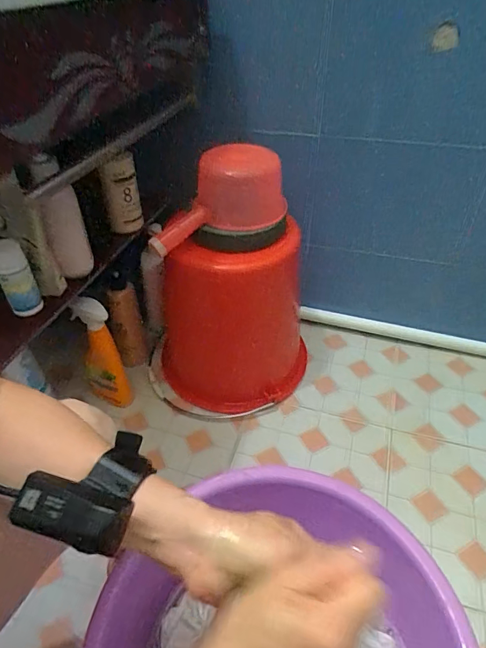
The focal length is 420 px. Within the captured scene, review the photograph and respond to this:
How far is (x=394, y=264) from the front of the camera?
38.73 inches

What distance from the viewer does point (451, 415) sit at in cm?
93.2

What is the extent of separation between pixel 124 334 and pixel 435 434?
73.3 cm

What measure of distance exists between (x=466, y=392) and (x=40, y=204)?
3.135ft

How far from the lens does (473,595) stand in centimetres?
67.9

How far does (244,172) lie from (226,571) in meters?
0.593

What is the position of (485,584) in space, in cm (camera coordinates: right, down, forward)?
(39.5, 42.5, 68.9)

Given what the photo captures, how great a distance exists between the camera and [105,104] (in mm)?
568

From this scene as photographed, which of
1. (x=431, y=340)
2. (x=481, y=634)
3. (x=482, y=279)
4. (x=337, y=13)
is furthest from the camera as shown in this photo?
(x=431, y=340)

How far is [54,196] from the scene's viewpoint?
0.646 meters

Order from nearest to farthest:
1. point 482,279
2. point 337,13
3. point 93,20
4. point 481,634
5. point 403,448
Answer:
1. point 337,13
2. point 93,20
3. point 481,634
4. point 403,448
5. point 482,279

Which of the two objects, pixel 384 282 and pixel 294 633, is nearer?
pixel 294 633

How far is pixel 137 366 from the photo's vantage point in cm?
102.2

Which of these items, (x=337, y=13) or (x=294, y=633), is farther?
(x=337, y=13)

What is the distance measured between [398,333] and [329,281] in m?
0.223

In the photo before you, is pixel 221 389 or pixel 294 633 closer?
pixel 294 633

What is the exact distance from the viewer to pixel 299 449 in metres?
0.877

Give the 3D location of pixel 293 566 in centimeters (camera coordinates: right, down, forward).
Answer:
(3.1, 15.0, 26.1)

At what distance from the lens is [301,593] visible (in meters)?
0.245

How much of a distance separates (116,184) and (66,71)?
26.9cm

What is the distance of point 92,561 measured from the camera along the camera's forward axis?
2.293 feet

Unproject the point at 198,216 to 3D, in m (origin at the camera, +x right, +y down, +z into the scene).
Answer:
(-0.076, -0.184, 0.725)

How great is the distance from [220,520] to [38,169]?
1.821ft
